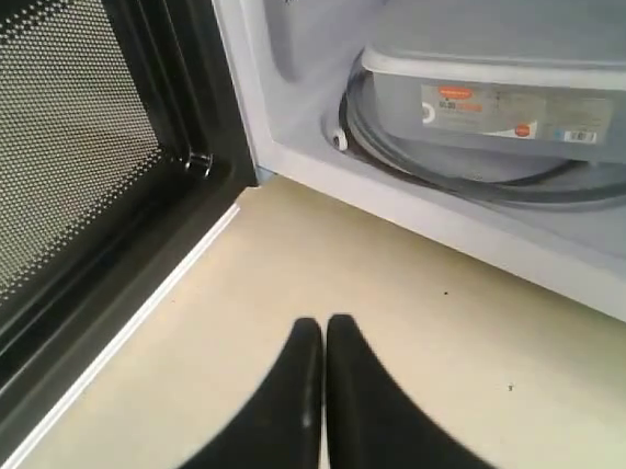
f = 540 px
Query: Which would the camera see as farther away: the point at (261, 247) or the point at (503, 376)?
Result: the point at (261, 247)
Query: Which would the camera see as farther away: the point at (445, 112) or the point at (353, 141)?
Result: the point at (353, 141)
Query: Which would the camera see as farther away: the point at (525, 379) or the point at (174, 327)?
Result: the point at (174, 327)
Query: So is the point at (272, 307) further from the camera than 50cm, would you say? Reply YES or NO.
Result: NO
